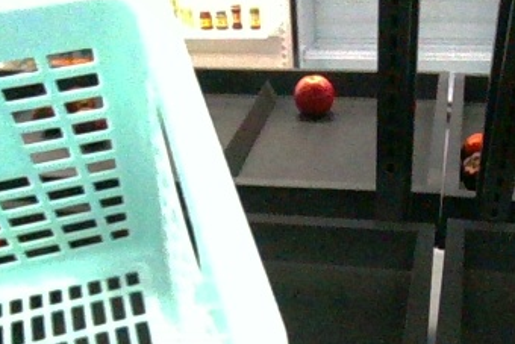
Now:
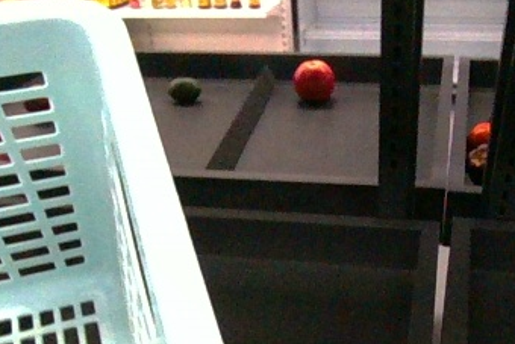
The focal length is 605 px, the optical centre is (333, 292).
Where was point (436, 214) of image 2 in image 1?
[432, 216]
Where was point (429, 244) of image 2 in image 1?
[425, 246]
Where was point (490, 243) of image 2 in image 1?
[483, 242]
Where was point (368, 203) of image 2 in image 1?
[367, 207]
